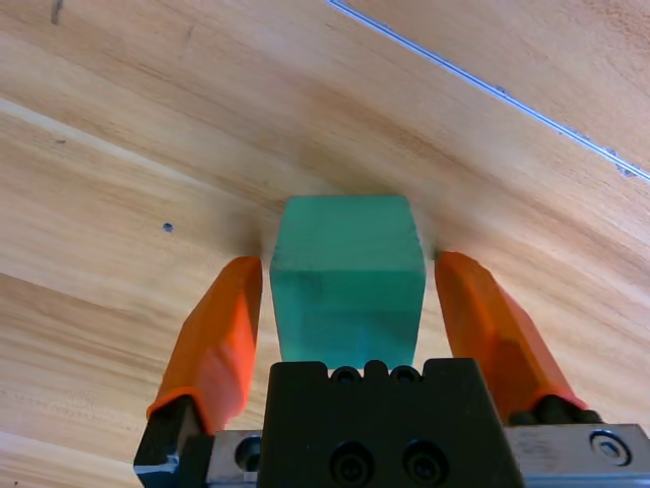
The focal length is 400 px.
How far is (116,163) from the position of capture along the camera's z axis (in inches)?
5.19

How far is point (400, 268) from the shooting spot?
0.331 feet

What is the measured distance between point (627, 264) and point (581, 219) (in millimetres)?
31

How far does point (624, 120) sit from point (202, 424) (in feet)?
0.460

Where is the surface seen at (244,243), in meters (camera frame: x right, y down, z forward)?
(-0.030, -0.001, 0.148)

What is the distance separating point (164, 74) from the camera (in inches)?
4.52

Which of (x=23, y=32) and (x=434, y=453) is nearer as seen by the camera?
(x=434, y=453)

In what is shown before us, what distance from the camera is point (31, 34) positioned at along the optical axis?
110mm

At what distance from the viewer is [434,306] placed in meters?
0.163

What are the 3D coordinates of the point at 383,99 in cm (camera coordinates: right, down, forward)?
(1.7, -4.3, 11.6)

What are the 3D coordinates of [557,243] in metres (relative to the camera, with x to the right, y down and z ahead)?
(0.083, -0.001, 0.142)

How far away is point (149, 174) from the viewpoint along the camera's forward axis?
0.438ft

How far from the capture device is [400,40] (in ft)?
0.351

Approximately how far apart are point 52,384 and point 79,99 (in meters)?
0.162

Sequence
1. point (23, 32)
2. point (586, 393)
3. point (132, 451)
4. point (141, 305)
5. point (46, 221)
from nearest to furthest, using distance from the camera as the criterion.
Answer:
point (23, 32), point (46, 221), point (141, 305), point (586, 393), point (132, 451)

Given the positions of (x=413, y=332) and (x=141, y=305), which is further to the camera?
(x=141, y=305)

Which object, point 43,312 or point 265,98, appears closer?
point 265,98

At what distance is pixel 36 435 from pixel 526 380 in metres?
0.280

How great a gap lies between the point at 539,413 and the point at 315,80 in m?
0.100

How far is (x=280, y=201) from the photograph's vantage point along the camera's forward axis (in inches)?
5.42

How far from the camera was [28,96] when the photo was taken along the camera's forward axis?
4.73 inches

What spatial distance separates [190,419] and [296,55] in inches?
3.75

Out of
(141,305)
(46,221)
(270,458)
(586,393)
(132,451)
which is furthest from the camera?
(132,451)
